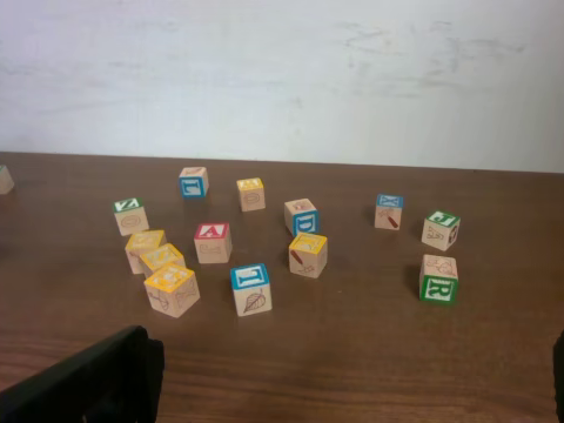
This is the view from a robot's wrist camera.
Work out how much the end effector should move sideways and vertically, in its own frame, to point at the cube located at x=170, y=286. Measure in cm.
left 14.2, down 11.9

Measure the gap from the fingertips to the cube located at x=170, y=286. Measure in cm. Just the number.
26.6

